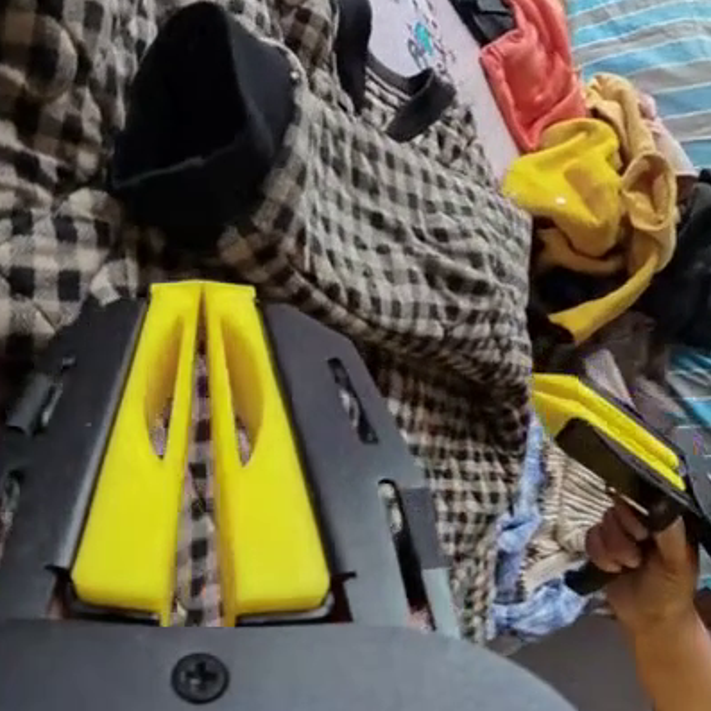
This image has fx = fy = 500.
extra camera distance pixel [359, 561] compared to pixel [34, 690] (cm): 3.1
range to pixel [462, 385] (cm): 45.2
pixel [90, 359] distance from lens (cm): 8.6
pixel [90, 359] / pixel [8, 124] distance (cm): 10.7
